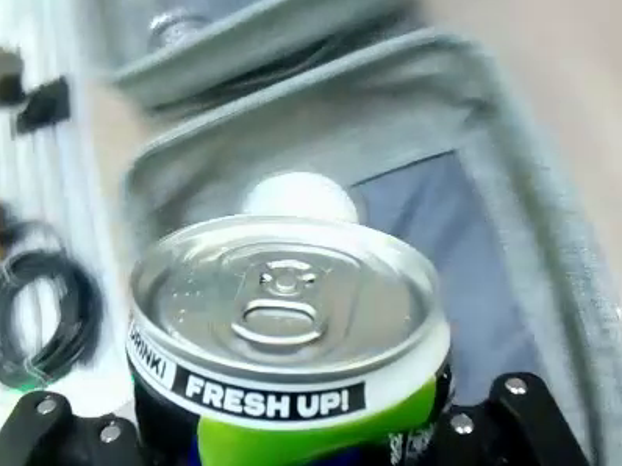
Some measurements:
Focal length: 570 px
**Question:** The basket at (543,213) from the spot at pixel (160,88), distance?
**Answer:** 0.235 meters

**Question:** Work out how far the spot at pixel (113,211) is from the camera's viewpoint.
**Answer:** 0.391 meters

**Question:** Which is the far one, the basket at (543,213) or the spot at pixel (52,19)?
**Answer:** the spot at pixel (52,19)

**Question:** Which of the spot at pixel (346,129) or the spot at pixel (182,274) is the shorter distance from the camera?
**Answer:** the spot at pixel (182,274)

**Question:** How far does the spot at pixel (400,30) lie from the point of view of this shot?
**Answer:** 0.368 meters

